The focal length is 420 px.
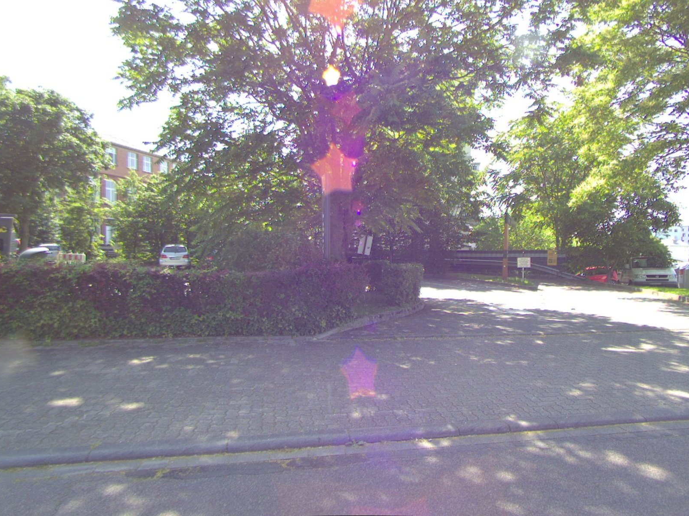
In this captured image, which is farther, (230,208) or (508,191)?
(508,191)

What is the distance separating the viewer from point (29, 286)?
20.3ft

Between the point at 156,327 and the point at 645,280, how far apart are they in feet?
70.3

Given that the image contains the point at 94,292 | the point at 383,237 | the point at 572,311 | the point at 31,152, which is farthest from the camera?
the point at 383,237

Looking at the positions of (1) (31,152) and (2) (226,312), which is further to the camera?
(1) (31,152)

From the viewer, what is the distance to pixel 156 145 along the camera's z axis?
1032 centimetres

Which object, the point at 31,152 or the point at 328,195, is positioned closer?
the point at 328,195

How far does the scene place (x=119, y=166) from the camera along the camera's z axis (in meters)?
53.0

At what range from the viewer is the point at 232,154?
9080mm

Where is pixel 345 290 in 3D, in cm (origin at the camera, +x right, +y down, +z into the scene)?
(3, 56, 765)

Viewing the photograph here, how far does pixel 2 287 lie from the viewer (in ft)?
20.2

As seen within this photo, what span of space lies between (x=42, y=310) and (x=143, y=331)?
134 centimetres

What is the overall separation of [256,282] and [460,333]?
3675 mm

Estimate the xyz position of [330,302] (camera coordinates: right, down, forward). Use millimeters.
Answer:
(-228, 740, 7285)

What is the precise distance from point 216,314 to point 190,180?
16.4 ft

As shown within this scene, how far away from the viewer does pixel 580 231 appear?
2450cm

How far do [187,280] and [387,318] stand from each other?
388 centimetres

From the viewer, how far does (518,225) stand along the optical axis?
1203 inches

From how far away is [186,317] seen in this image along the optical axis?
6.64 m

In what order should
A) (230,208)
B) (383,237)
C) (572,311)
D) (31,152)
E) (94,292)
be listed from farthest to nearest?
1. (383,237)
2. (31,152)
3. (230,208)
4. (572,311)
5. (94,292)

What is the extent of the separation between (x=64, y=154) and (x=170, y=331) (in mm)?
17043

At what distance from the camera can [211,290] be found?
22.3 ft

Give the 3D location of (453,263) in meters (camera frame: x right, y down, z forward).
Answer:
(7.24, 0.34, 27.92)
